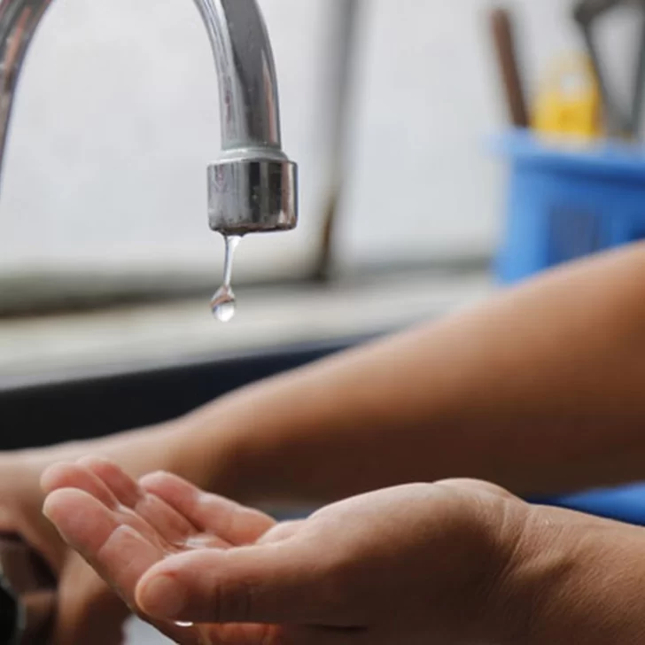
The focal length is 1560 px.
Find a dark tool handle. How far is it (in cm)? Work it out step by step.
Location: (509, 66)
Endpoints: (498, 8), (521, 127)
Apparent span = sqrt((521 - 498)^2 + (127 - 8)^2) = 121 px
Physical span ≈ 9.5 cm
Distance from the camera = focal length * physical span / apparent span = 1560 * 9.5 / 121 = 122.5 cm
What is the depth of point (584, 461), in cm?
79.7
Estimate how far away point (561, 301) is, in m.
0.817
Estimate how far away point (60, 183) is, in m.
1.213
